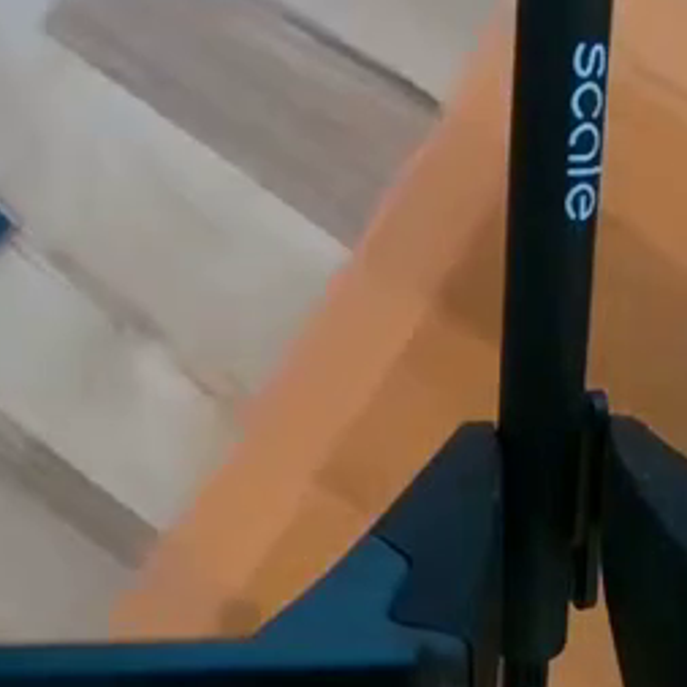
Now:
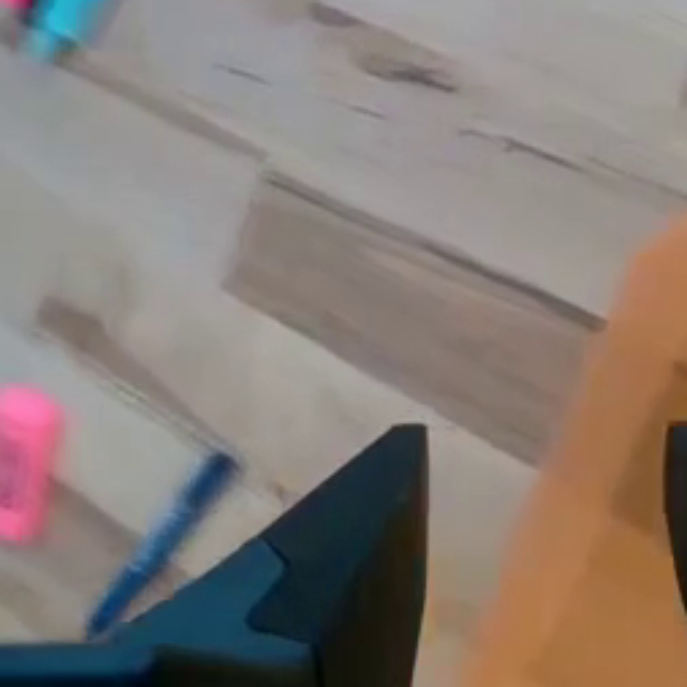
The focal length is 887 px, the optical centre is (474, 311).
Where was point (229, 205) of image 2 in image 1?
out of view
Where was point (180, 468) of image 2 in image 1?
out of view
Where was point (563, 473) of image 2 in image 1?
[389, 263]
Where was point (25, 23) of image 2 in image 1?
out of view
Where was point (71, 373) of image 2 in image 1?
out of view
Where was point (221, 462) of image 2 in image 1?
out of view
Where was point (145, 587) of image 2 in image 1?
out of view
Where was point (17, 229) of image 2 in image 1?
out of view
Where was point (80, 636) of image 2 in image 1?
out of view
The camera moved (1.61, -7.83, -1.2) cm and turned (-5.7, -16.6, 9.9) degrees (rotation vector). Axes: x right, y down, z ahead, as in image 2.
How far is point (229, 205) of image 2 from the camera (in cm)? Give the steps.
Same point in image 1: out of view, so can't triangulate
Depth ≈ 26.2 cm
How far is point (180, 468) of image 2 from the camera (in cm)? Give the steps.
Same point in image 1: out of view, so can't triangulate
Depth ≈ 27.6 cm
